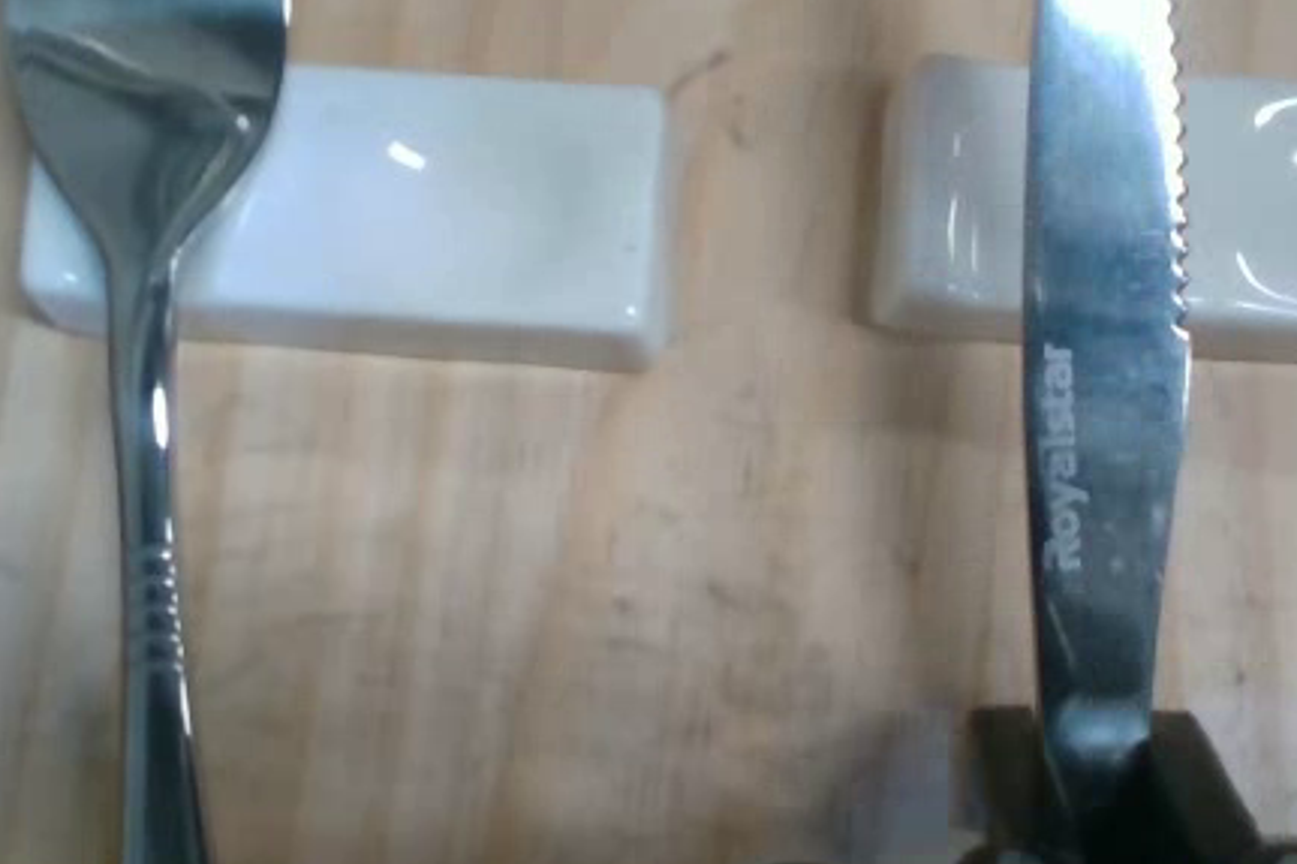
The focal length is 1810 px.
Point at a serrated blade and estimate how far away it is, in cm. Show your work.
Location: (1105, 350)
Edge pixels: (1024, 305), (1181, 305)
Size in pixels = 1181 - 1024 = 157 px
Physical size ≈ 1.4 cm
Distance from the camera = focal length × physical size / size in pixels = 1810 × 1.4 / 157 = 16.1 cm
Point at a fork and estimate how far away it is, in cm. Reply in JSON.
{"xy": [142, 67], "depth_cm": 21.5}
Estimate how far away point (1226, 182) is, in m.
0.224
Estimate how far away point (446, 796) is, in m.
0.226
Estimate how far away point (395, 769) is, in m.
0.227
